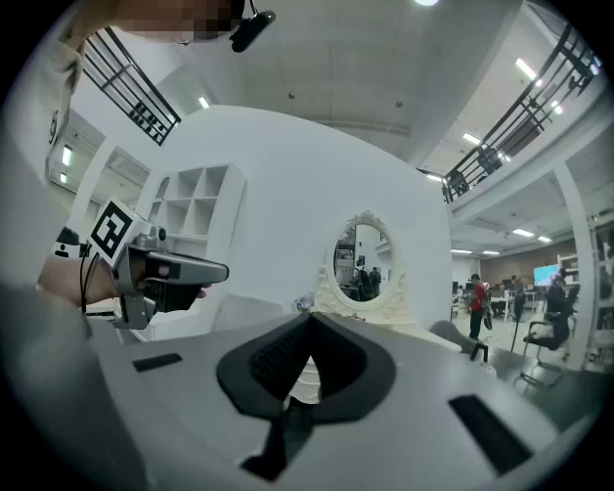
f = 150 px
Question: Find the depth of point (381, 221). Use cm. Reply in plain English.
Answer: Looks like 102.5 cm.

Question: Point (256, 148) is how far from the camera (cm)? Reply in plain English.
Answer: Roughly 140.1 cm from the viewpoint.

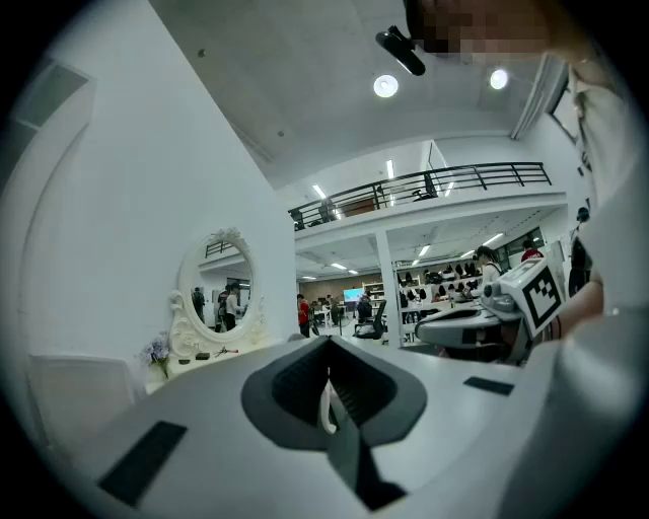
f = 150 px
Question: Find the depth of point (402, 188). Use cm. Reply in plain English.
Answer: Looks like 305.6 cm.

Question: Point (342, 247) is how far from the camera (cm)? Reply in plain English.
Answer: Roughly 385.2 cm from the viewpoint.

